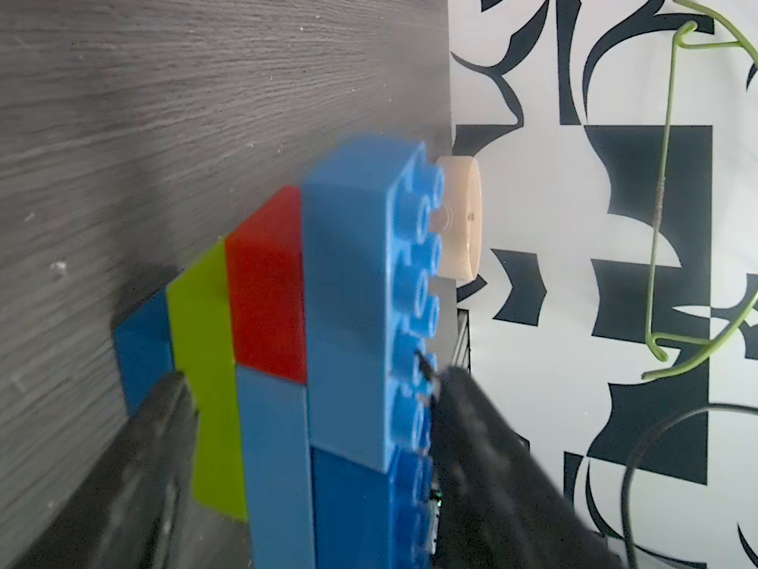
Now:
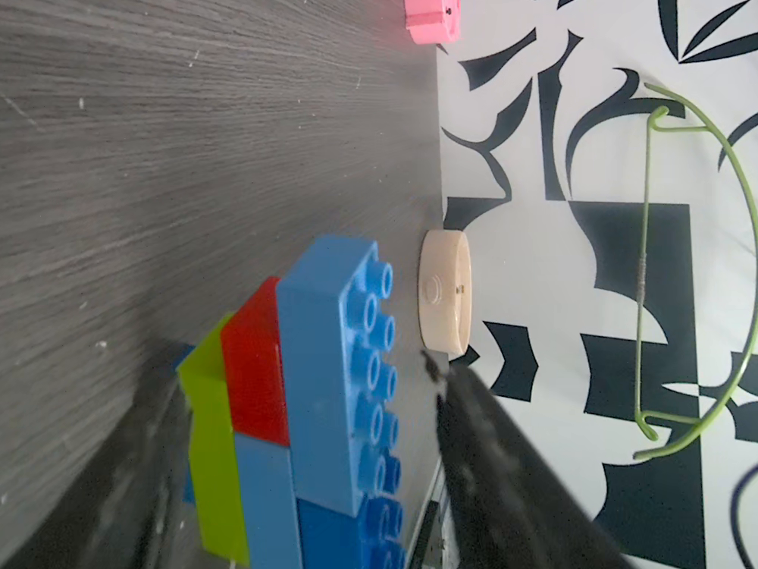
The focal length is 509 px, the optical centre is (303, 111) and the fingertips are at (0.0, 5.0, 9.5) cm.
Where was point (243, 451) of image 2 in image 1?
[247, 388]
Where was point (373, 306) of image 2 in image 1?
[426, 213]
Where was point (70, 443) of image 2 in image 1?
[23, 384]
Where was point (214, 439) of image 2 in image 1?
[211, 373]
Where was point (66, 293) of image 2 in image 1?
[2, 200]
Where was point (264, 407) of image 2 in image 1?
[278, 335]
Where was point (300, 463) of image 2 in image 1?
[319, 404]
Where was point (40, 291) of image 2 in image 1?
out of view
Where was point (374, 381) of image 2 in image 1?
[420, 308]
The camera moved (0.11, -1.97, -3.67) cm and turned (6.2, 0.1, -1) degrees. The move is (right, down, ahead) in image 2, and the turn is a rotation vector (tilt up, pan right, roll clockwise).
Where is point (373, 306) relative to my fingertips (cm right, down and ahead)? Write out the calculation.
In image 1: (426, 213)
Lens distortion: small, but non-square pixels can throw off triangulation
Depth ≈ 14.0 cm
Right of the camera ≈ 1.9 cm
Down from the camera ≈ 5.0 cm
Offset = (right, down, depth) - fingertips = (1.9, 5.0, 14.0) - (0.0, 5.0, 9.5) = (1.9, 0.0, 4.5) cm
Would closing now pinch that exact spot? no
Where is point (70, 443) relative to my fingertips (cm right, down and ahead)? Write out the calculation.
In image 1: (23, 384)
Lens distortion: small
Without the rotation = (23, 384) rotated by (-6.2, -0.1, 1) degrees = (-3, 454)
Shift in x = -3 - 70 = -73 px
Pixels from centre = -3 - 303 = -306 px
Depth = (focal length × move right - pixels from centre × move ahead) / shift = (509 × 0.11 - (-306) × (-3.67)) / (-73) = (55.99 - 1123.02) / (-73) = -1067.03 / (-73) = 14.6 cm
Right of the camera ≈ -6.7 cm
Down from the camera ≈ 9.0 cm
Offset = (right, down, depth) - fingertips = (-6.7, 9.0, 14.6) - (0.0, 5.0, 9.5) = (-6.7, 4.0, 5.1) cm
Would closing now pinch that exact spot? no
